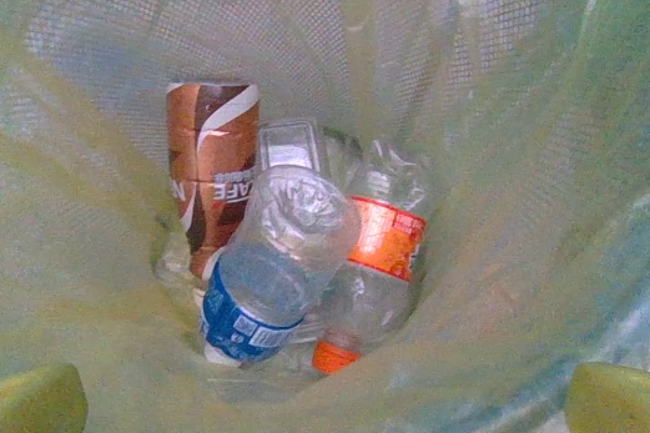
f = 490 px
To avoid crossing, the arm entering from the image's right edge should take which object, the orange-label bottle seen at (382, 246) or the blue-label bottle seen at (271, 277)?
The orange-label bottle.
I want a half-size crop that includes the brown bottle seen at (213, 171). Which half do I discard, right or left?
Right.
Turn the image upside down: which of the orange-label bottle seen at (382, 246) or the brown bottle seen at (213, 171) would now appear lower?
The brown bottle.
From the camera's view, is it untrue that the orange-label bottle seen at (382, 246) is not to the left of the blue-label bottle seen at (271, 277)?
No.
